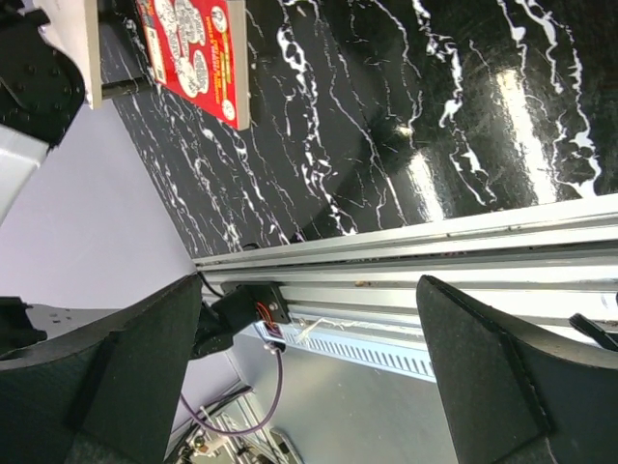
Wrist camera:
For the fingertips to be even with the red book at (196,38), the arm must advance 34.7 centimetres.
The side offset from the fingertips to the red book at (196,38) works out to 12.4 centimetres to the left.
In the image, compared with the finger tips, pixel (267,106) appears higher.
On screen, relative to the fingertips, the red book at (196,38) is higher.
